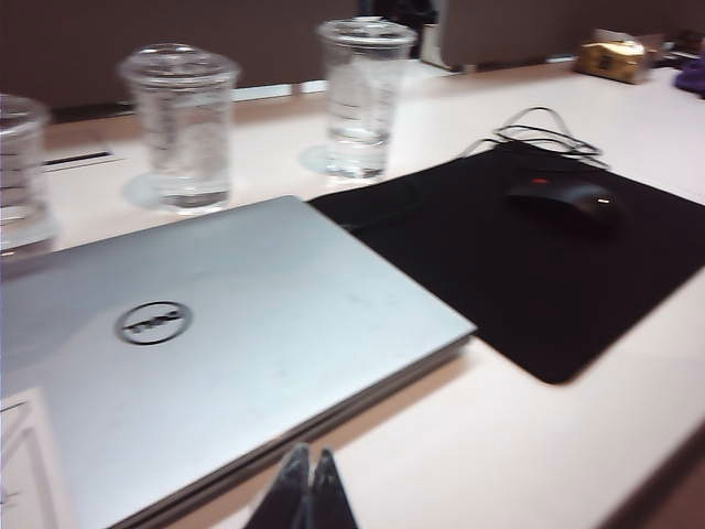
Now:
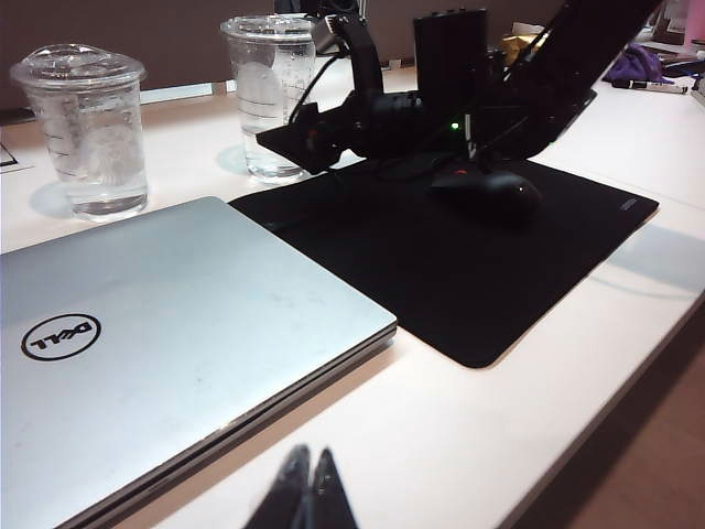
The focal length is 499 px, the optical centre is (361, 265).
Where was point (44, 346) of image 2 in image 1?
[137, 331]
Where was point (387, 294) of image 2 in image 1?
[465, 303]
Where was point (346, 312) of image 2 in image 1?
[424, 318]
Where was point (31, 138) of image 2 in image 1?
[126, 131]
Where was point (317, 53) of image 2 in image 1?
[403, 56]
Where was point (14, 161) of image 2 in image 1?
[108, 152]
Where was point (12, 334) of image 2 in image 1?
[107, 317]
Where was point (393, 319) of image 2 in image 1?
[472, 327]
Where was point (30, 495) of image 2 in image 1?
[121, 473]
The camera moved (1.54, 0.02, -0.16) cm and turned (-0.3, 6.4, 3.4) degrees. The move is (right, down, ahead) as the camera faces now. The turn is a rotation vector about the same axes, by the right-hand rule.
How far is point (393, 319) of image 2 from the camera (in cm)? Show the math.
Match in image 1: (472, 327)
Lens distortion: small
Without the rotation = (472, 327) rotated by (0.3, -6.4, -3.4) degrees = (418, 318)
Parallax in x = 418 - 393 = 25 px
Pixels from centre = 418 - 361 = 57 px
Depth = (focal length · move right - pixels from centre · move ahead) / parallax = (499 · 1.54 - 57 · (-0.16)) / 25 = (768.46 - (-9.12)) / 25 = 777.58 / 25 = 31.1 cm
